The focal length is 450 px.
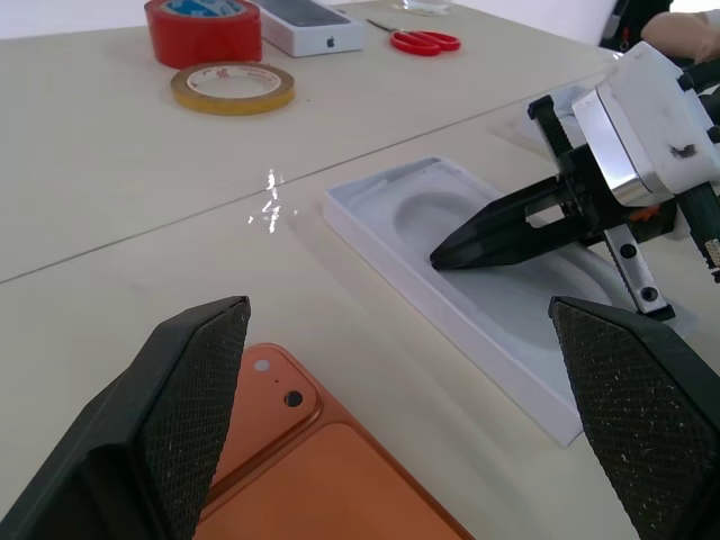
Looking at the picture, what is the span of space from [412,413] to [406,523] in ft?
0.148

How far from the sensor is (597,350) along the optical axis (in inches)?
3.25

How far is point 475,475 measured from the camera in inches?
6.23

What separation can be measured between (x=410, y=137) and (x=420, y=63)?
20.3cm

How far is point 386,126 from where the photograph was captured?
37.5 cm

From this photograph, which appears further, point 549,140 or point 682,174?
point 549,140

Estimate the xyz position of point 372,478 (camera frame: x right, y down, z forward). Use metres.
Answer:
(0.005, 0.069, 0.147)

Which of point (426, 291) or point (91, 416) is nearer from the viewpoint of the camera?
point (91, 416)

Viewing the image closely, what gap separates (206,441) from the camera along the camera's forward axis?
0.075 m

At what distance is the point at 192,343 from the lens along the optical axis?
7.2 centimetres

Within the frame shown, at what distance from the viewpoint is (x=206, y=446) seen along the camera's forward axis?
0.075 m

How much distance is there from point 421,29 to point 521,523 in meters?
0.649

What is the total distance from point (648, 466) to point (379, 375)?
0.417ft

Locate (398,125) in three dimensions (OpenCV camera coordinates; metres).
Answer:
(0.034, -0.127, 0.379)

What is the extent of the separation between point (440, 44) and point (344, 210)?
40.1 cm

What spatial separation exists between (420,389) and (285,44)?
0.443m

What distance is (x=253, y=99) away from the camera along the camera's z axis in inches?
14.54

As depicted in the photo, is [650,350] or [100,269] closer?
[650,350]

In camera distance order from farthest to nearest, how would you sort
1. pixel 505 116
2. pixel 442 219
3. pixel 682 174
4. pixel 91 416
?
pixel 505 116
pixel 442 219
pixel 682 174
pixel 91 416

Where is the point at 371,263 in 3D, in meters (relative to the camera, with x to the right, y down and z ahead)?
(0.007, -0.005, 0.240)

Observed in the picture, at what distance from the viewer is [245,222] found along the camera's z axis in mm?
262

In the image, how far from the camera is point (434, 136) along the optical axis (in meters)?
0.368

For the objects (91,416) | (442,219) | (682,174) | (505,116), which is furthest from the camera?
(505,116)
